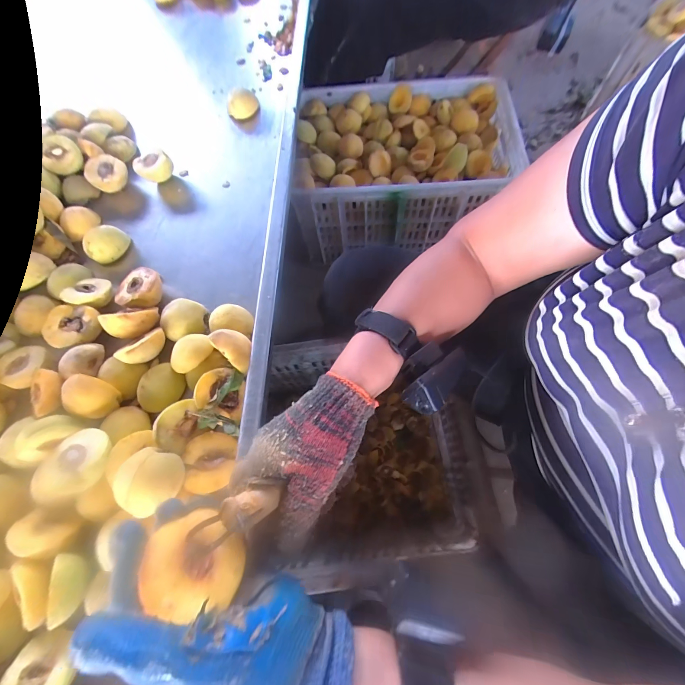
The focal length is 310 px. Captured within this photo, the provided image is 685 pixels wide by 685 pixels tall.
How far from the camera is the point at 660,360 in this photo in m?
0.192

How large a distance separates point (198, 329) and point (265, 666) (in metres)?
0.345

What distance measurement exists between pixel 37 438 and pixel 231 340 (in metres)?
0.232

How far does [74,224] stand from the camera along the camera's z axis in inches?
19.42

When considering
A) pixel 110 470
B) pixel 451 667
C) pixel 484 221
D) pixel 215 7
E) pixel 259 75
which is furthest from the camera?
pixel 215 7

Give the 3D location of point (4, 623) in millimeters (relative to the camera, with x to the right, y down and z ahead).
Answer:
(-339, 281, 311)

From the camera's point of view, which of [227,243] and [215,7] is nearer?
[227,243]

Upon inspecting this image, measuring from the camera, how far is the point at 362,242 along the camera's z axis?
2.743ft

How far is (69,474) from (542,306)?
0.475 meters

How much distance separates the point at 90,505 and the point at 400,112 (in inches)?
38.42

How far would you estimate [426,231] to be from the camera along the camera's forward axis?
2.656 ft

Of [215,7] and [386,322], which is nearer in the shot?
[386,322]

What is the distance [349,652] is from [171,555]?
0.409 ft

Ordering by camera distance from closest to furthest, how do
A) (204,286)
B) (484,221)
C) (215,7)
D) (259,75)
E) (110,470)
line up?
1. (484,221)
2. (110,470)
3. (204,286)
4. (259,75)
5. (215,7)

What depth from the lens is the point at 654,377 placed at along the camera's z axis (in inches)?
7.76

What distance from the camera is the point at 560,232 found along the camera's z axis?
0.769 feet

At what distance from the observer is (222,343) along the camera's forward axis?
34.2 centimetres

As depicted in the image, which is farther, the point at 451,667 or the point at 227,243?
the point at 227,243

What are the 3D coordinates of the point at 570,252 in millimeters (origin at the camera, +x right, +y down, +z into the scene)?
(181, -72, 246)

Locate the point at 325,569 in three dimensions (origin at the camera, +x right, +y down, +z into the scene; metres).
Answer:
(-0.024, 0.312, 0.427)

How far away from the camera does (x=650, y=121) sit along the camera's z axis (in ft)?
0.557

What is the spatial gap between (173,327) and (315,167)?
1.649 feet

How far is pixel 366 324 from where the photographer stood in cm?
27.4
